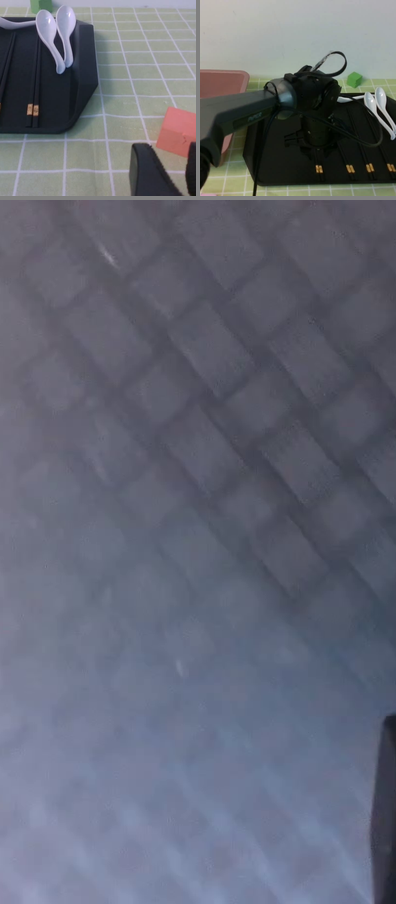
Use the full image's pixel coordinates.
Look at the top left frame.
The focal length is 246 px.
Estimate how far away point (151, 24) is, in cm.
52.3
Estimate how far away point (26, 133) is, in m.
0.31
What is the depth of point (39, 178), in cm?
26.3
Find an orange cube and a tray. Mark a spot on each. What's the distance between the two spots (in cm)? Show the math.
Orange cube: at (178, 131), depth ≈ 26.7 cm
Tray: at (81, 81), depth ≈ 32.8 cm
Difference across the image ≈ 11.8 cm
Depth difference = 32.8 − 26.7 = 6.1 cm
Distance = √(difference across the image² + depth difference²) = √(11.8² + 6.1²) = 13.3 cm
